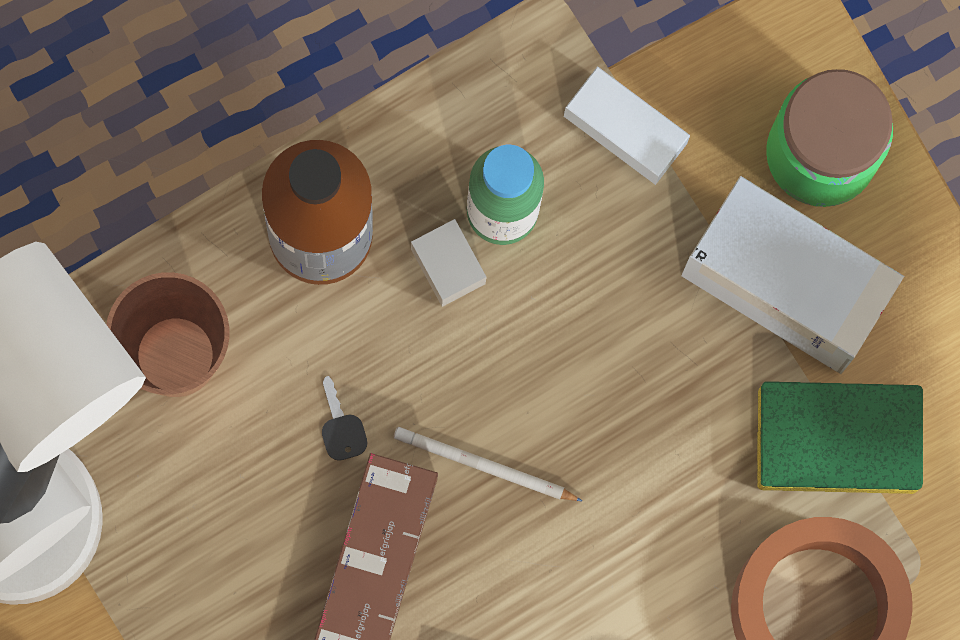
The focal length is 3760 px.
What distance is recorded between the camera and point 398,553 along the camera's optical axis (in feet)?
7.483

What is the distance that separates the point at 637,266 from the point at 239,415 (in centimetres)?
26.5

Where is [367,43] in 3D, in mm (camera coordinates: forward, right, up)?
(3182, -95, 234)

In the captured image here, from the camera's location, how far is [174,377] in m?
2.329

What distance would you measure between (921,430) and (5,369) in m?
0.677

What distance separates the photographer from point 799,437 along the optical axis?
2.309 m

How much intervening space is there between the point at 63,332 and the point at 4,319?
0.030m

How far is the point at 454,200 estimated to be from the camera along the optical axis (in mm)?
2355

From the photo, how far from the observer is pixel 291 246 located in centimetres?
223.6

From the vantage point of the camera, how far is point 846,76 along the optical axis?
7.473 ft

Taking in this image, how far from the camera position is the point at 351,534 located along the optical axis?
89.84 inches

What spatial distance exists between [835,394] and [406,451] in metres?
0.267

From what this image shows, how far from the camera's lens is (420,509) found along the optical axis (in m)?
2.285

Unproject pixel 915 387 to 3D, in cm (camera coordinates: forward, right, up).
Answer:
(231.6, 26.9, -4.2)
